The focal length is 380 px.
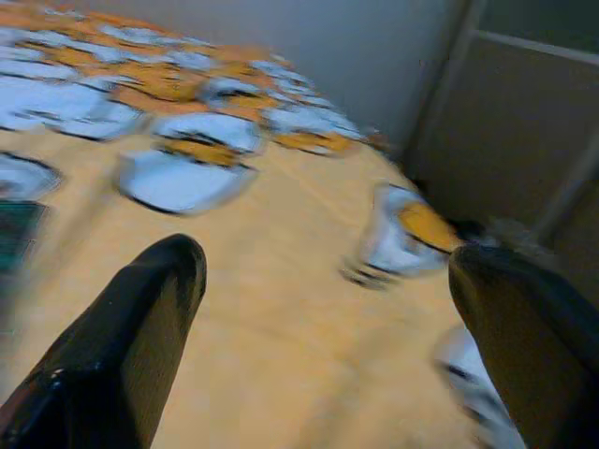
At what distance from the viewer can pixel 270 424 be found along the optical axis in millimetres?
209

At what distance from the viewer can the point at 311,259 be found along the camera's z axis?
1.032 ft

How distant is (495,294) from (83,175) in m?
0.36

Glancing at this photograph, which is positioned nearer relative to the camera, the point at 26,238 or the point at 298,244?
the point at 26,238

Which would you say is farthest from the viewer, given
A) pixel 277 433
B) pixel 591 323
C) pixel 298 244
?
pixel 298 244

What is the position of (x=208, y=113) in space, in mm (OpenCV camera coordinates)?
(-128, -154, 539)

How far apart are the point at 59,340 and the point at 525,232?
3.729 ft

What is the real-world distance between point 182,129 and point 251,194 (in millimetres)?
164

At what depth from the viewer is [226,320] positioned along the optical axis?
0.819ft

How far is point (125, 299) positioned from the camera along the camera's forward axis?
0.07 metres

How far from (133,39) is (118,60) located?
0.20m

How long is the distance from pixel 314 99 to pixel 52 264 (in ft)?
2.04

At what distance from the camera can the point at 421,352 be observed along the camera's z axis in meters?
0.26

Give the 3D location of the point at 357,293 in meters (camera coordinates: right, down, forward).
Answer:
(0.046, 0.056, 0.295)

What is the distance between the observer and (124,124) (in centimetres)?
45.3

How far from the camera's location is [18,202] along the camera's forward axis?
0.959ft

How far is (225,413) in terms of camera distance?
0.21m

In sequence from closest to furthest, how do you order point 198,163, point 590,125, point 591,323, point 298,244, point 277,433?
point 591,323, point 277,433, point 298,244, point 198,163, point 590,125

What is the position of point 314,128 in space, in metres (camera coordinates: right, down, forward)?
(0.024, -0.146, 0.595)

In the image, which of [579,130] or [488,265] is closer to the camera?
[488,265]

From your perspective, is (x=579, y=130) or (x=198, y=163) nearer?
(x=198, y=163)

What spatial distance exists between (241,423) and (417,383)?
0.12m

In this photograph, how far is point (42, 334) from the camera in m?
0.21
